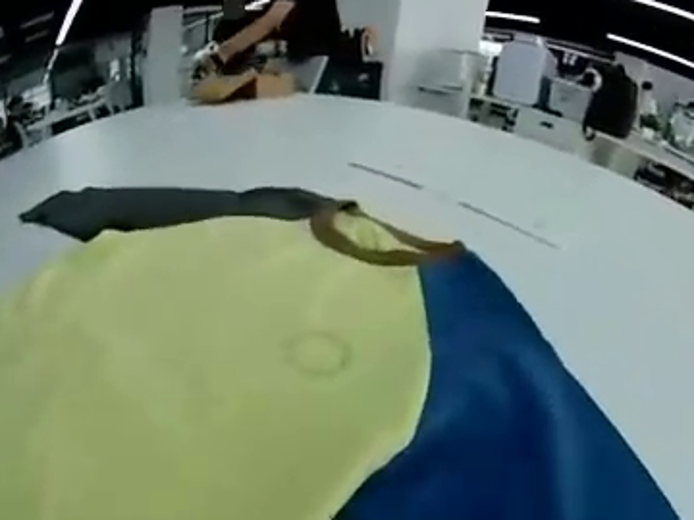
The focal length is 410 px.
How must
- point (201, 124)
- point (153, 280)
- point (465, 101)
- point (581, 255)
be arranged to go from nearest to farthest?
point (153, 280) → point (581, 255) → point (201, 124) → point (465, 101)

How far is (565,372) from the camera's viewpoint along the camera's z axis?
18.6 cm

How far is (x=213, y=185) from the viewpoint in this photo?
0.454 meters

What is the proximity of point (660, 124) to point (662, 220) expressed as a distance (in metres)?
5.138

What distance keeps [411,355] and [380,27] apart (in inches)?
119.72

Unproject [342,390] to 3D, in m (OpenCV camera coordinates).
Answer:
(-0.002, 0.053, 0.161)

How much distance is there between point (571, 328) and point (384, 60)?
2.896m

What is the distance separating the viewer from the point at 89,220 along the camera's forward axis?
38.4 cm

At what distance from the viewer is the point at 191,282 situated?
0.234 m

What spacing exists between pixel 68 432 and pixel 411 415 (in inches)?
6.18

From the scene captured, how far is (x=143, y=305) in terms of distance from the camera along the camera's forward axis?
218 mm

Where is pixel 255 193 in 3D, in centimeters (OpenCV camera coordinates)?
(-9.2, -7.0, 40.6)

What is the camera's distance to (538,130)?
206.8 centimetres

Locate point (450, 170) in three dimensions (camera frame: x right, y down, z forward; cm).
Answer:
(13.3, -12.5, 53.4)

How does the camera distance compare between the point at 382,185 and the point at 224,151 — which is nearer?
the point at 382,185

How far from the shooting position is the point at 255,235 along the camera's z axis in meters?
0.289

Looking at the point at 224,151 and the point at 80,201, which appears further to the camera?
the point at 224,151

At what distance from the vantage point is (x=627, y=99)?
1.773 meters

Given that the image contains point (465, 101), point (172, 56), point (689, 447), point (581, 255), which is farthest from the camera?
point (172, 56)

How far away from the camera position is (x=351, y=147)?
62.1 cm

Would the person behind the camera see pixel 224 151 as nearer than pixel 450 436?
No

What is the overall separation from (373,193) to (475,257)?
0.169 meters

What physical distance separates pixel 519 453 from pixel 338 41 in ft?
5.787
